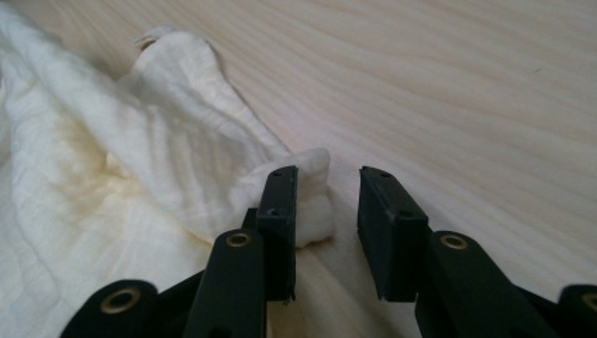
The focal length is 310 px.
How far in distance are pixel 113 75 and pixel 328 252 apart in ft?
0.532

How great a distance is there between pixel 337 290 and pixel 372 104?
8.3 centimetres

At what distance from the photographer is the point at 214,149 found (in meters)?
0.125

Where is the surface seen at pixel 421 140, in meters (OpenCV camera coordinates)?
(0.053, -0.012, 0.132)

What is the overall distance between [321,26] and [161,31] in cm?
10.0

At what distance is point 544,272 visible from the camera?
104 millimetres

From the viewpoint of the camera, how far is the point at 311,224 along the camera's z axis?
0.108m

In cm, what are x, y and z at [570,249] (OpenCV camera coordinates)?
(9.4, 2.8, 10.5)

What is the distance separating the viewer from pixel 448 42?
15.2cm

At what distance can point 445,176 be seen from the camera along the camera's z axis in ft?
0.404

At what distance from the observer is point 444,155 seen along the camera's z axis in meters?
0.127

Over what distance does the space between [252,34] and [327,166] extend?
0.101m

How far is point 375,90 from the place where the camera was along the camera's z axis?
0.146 metres

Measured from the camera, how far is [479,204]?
116 millimetres

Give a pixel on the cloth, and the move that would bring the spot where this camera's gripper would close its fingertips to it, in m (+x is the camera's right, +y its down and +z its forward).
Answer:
[314, 204], offset (-0.003, 0.006, -0.010)

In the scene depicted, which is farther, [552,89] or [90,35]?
[90,35]

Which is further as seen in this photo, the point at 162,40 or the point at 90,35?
the point at 90,35

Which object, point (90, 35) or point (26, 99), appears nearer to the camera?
point (26, 99)
